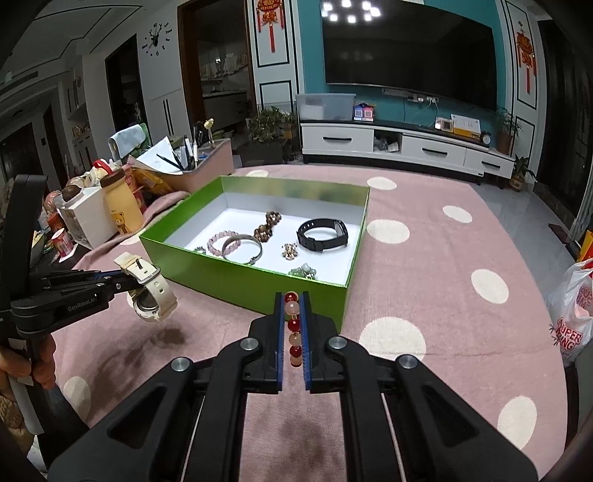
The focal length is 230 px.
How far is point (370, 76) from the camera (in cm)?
150.8
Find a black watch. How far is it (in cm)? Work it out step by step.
Position in the image: (314, 245)
Opposite edges: (298, 239), (346, 229)
Size in pixels = sqrt((346 - 298)^2 + (239 - 229)^2) = 49 px
Actual size ≈ 7.0 cm
Distance = focal length * actual size / size in pixels = 230 * 7.0 / 49 = 32.9 cm
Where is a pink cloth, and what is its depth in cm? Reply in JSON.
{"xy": [474, 337], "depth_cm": 18.0}
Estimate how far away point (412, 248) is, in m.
0.311
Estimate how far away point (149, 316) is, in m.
0.171
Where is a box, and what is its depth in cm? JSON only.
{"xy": [231, 203], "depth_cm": 43.5}
